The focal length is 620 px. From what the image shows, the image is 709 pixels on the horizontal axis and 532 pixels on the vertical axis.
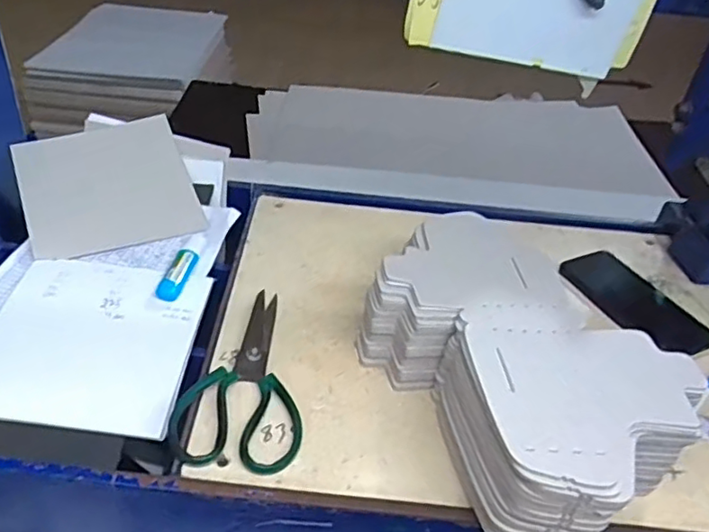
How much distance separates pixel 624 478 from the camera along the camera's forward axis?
0.416m

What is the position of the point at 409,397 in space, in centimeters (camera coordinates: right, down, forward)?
(4.8, 11.7, 56.0)

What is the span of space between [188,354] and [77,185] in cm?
36.1

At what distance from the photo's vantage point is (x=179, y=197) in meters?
0.823

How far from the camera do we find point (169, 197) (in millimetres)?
825

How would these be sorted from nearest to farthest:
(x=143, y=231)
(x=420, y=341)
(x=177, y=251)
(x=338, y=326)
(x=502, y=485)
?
(x=502, y=485) < (x=420, y=341) < (x=338, y=326) < (x=177, y=251) < (x=143, y=231)

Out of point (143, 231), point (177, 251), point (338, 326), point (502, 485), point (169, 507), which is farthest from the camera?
point (143, 231)

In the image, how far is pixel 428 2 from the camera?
622mm

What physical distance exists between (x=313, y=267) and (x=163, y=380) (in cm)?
21.0

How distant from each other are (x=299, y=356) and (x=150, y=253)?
22.5cm

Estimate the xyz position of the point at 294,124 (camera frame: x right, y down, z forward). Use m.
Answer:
(-0.195, -0.450, 1.989)

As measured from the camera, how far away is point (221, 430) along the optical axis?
0.497 meters

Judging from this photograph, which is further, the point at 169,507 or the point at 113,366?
the point at 113,366

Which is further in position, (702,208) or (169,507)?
(702,208)

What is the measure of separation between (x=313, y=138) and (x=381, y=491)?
1.665m

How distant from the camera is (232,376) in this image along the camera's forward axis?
53.9 centimetres

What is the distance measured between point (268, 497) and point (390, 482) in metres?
0.097

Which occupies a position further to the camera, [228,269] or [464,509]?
[228,269]

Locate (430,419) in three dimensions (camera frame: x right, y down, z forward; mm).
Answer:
(65, 134, 547)

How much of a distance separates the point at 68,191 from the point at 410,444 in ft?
1.864

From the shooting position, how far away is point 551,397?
46.3 centimetres

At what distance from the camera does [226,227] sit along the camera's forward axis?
716mm

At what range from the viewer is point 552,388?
47.1 centimetres
